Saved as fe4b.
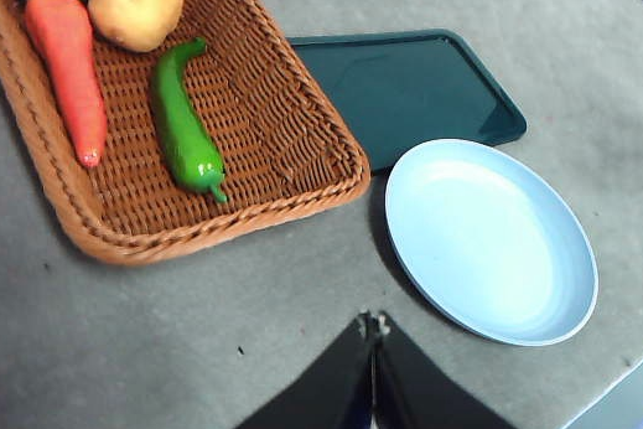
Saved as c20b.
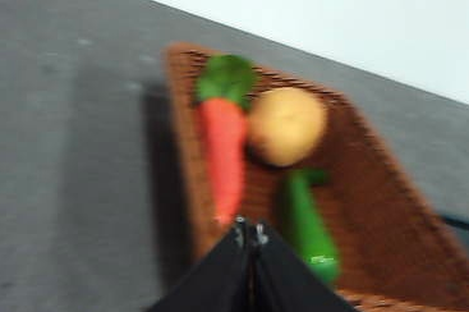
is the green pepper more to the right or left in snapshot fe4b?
left
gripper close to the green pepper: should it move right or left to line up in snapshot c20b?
right
